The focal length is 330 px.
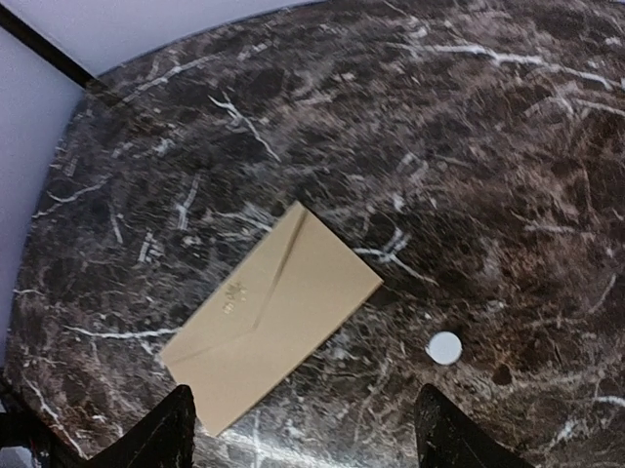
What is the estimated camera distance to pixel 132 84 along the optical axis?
607 mm

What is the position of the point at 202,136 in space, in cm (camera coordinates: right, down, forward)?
(-13.9, -13.6, 43.7)

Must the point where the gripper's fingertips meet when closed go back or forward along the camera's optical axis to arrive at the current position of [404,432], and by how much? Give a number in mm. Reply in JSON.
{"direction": "forward", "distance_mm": 136}

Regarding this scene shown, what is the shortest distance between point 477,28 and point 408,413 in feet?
1.436

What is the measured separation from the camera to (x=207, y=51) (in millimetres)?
525

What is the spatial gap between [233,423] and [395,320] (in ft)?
0.600

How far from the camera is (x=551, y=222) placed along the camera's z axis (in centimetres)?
23.7

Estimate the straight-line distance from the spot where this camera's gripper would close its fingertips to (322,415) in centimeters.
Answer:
19.6

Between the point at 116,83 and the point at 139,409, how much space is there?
0.694 meters

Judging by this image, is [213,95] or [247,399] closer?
[247,399]

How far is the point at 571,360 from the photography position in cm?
19.5

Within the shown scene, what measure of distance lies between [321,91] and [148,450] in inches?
15.64

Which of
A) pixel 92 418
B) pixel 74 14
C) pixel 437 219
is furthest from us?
pixel 74 14

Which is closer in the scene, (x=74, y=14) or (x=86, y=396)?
(x=86, y=396)

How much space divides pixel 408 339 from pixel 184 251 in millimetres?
268

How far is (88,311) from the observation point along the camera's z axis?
1.388ft

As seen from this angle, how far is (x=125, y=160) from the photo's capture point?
1.653 ft

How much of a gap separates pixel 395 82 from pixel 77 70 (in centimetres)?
75.8

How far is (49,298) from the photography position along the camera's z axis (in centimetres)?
48.3

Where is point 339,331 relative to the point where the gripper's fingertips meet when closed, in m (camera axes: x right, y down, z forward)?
(0.031, 0.032, 0.187)

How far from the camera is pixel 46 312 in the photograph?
476 mm

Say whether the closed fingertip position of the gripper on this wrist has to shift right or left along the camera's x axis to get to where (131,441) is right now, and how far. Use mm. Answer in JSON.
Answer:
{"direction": "left", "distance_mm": 40}

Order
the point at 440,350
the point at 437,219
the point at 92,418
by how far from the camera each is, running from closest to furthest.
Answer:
the point at 440,350
the point at 437,219
the point at 92,418

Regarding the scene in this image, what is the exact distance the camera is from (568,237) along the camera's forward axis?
22.6cm

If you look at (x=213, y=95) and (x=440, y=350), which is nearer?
(x=440, y=350)

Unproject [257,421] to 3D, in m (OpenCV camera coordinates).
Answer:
(-0.043, 0.175, 0.278)

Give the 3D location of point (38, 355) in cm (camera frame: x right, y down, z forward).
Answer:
(-48.4, 22.1, 45.2)
